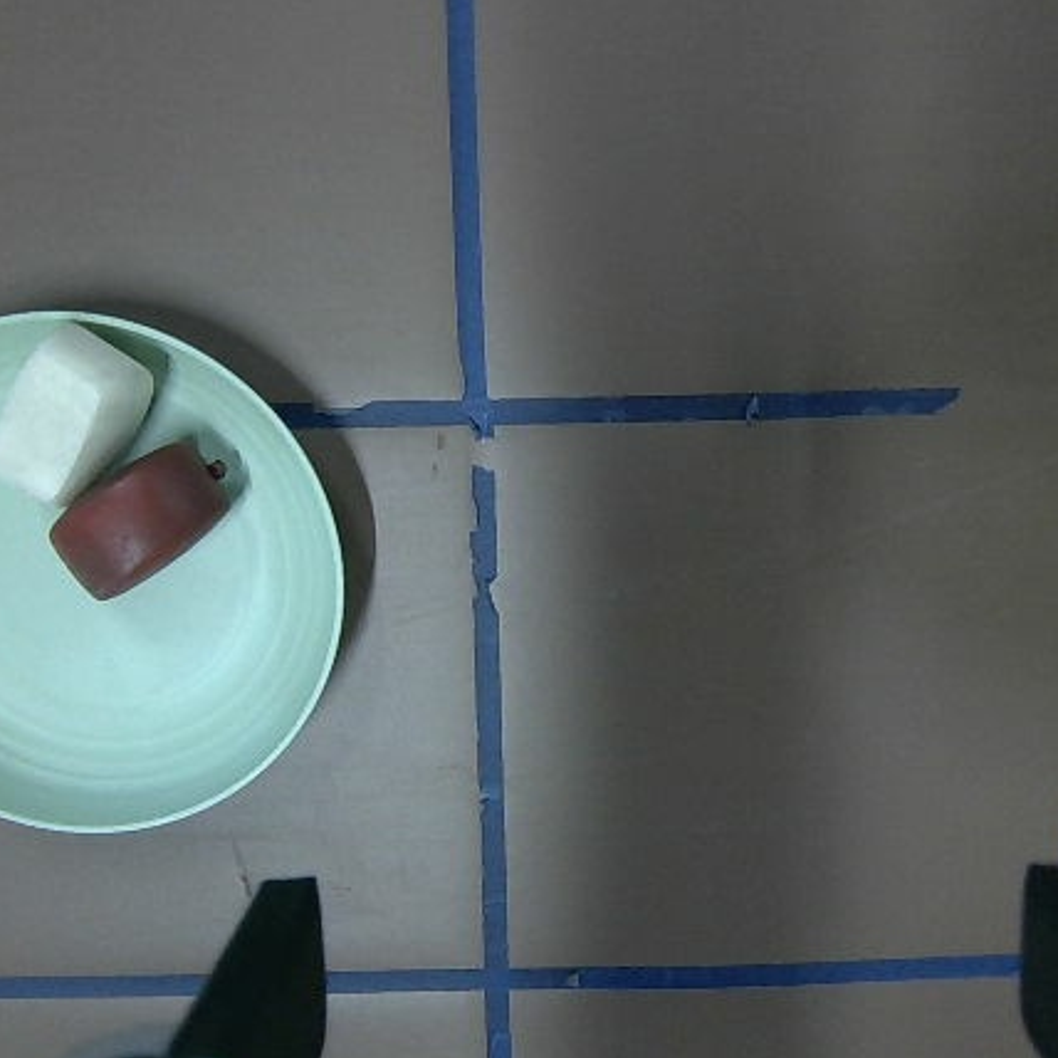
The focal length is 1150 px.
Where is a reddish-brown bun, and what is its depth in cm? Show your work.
Location: (139, 522)
Edges: (70, 570), (210, 465)
Size in pixels = √((210 − 70)² + (570 − 465)²) = 175 px
True size ≈ 6.1 cm
Depth = focal length × true size / size in pixels = 1150 × 6.1 / 175 = 40.1 cm
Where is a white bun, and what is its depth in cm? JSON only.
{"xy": [65, 409], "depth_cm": 39.5}
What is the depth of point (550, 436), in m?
0.444
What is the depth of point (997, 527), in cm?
45.0
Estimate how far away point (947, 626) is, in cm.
45.7
